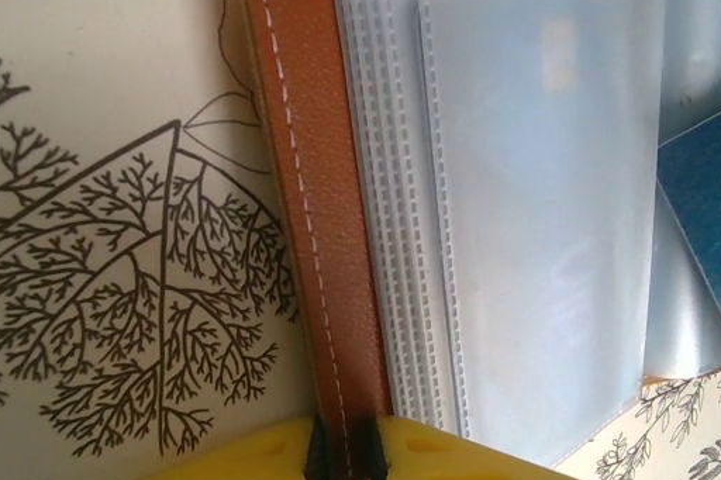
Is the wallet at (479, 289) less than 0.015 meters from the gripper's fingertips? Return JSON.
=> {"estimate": false}
